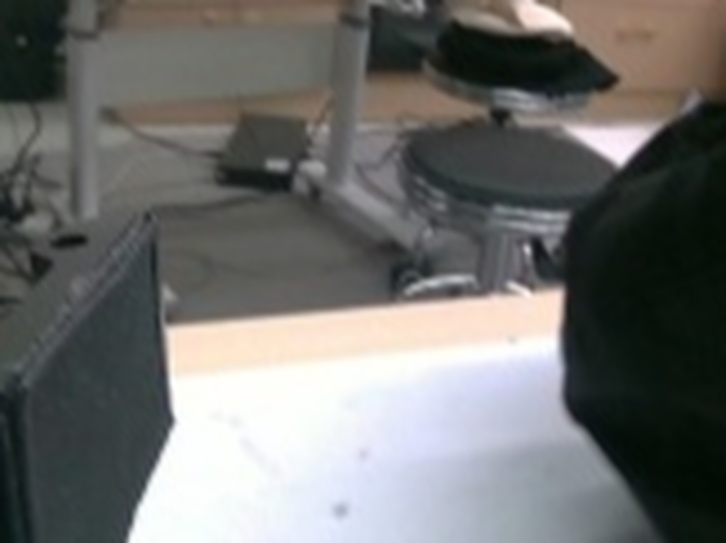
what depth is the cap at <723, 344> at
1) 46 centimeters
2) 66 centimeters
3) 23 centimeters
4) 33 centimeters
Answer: 3)
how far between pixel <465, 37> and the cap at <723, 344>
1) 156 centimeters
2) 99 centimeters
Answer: 1)
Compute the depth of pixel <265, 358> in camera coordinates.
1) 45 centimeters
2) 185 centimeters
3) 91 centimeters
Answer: 1)
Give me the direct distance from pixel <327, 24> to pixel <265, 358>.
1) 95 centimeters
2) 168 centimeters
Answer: 2)
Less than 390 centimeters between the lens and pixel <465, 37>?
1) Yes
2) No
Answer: 1)
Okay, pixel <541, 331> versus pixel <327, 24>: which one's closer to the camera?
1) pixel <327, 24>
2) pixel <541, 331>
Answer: 2)
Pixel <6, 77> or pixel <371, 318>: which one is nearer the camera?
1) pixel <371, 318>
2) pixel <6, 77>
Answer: 1)
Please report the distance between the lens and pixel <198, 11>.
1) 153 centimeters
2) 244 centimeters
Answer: 2)
